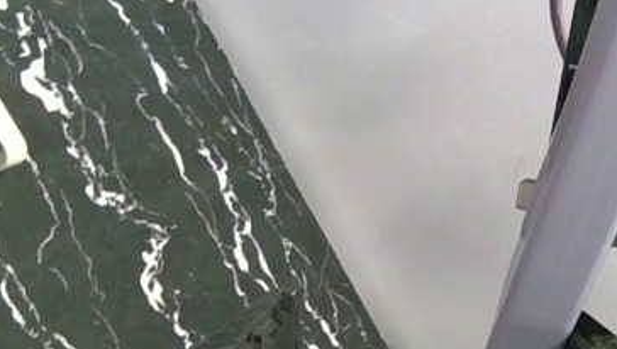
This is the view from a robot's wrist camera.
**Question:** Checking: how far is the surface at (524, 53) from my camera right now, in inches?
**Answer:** 25.7

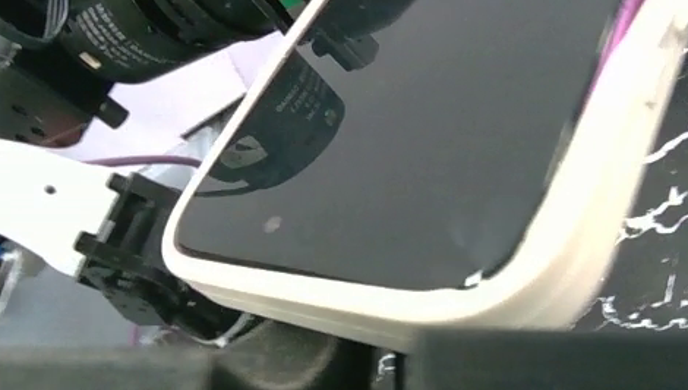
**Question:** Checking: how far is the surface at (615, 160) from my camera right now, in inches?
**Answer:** 2.4

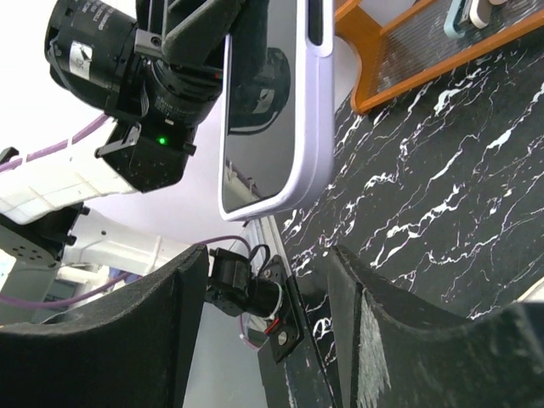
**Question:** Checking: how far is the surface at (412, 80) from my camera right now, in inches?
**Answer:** 20.9

